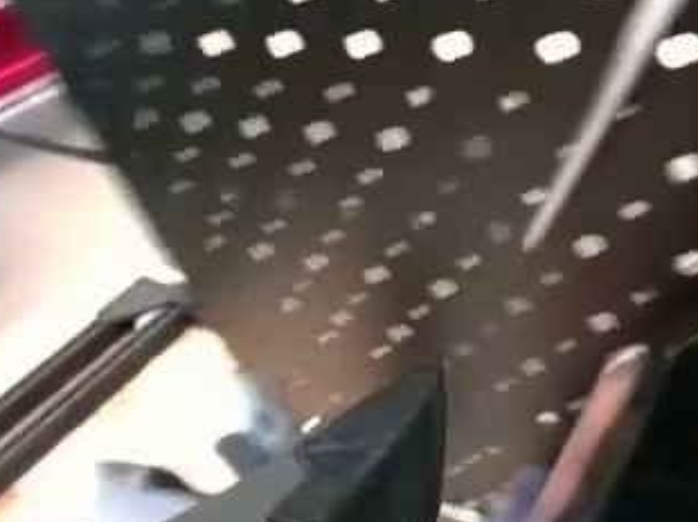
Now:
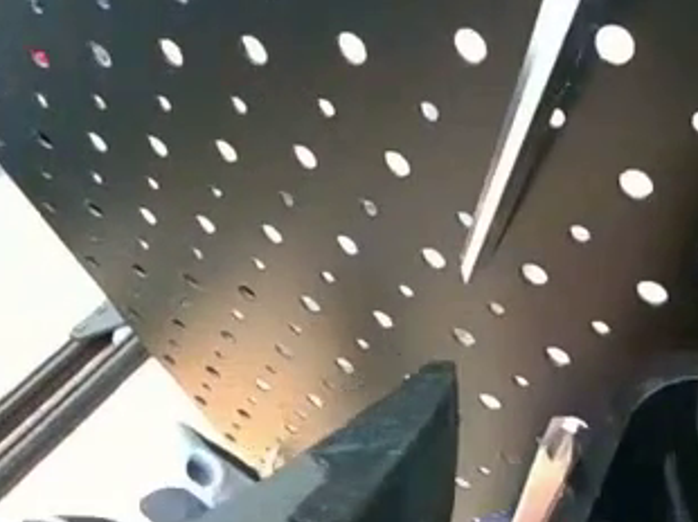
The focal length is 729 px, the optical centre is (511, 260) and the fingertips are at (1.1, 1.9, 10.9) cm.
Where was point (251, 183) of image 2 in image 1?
[337, 161]
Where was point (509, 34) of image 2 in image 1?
[597, 38]
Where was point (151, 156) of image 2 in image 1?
[244, 136]
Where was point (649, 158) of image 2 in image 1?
[697, 146]
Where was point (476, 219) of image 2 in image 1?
[546, 196]
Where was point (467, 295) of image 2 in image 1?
[523, 266]
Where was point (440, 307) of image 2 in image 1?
[497, 277]
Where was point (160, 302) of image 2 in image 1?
[227, 271]
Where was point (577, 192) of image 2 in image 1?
[631, 175]
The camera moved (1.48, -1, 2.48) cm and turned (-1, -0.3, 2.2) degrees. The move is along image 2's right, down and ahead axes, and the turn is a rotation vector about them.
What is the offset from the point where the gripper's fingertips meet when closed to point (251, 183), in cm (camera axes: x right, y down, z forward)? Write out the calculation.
Match in image 1: (337, 161)
Lens distortion: small
Without the rotation = (337, 161) rotated by (1, 0.3, -2.2) degrees = (337, 155)
Disparity in x = 337 − 251 = 86 px
Pixels from centre = 337 − 511 = -174 px
Depth = (focal length × move right − pixels from centre × move ahead) ÷ disparity = (729 × 1.48 − (-174) × 2.48) ÷ 86 = (1078.92 − (-431.52)) ÷ 86 = 1510.44 ÷ 86 = 17.6 cm
Right of the camera = (x − centre x) × depth ÷ focal length = (251 − 511) × 17.6 ÷ 729 = -6.3 cm
Down from the camera = (y − centre y) × depth ÷ focal length = (183 − 260) × 17.6 ÷ 729 = -1.9 cm
From the fingertips = (right, down, depth) − fingertips = (-6.3, -1.9, 17.6) − (1.1, 1.9, 10.9) = (-7.4, -3.8, 6.7) cm
Between the fingers? no
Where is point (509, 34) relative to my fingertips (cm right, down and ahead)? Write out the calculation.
Match in image 1: (597, 38)
Lens distortion: small
Without the rotation = (597, 38) rotated by (1, 0.3, -2.2) degrees = (592, 21)
Disparity in x = 592 − 509 = 83 px
Pixels from centre = 592 − 511 = 81 px
Depth = (focal length × move right − pixels from centre × move ahead) ÷ disparity = (729 × 1.48 − 81 × 2.48) ÷ 83 = (1078.92 − 200.88) ÷ 83 = 878.04 ÷ 83 = 10.6 cm
Right of the camera = (x − centre x) × depth ÷ focal length = (509 − 511) × 10.6 ÷ 729 = 0.0 cm
Down from the camera = (y − centre y) × depth ÷ focal length = (34 − 260) × 10.6 ÷ 729 = -3.3 cm
From the fingertips = (right, down, depth) − fingertips = (0.0, -3.3, 10.6) − (1.1, 1.9, 10.9) = (-1.1, -5.2, -0.3) cm
Between the fingers? no
